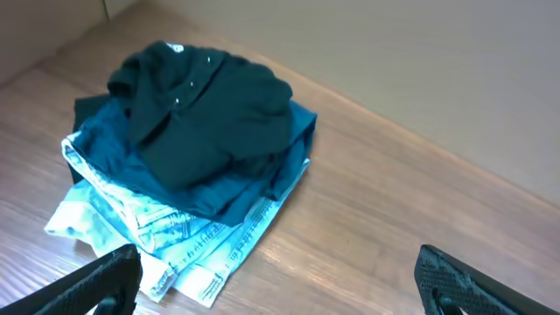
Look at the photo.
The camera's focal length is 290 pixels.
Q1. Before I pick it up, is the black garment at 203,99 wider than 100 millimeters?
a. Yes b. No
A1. a.

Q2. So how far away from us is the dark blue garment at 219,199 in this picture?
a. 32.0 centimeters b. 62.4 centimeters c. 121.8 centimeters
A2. a.

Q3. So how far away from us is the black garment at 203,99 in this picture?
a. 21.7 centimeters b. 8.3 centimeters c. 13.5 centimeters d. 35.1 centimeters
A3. d.

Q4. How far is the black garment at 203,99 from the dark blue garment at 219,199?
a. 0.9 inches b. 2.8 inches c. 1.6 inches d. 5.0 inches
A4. d.

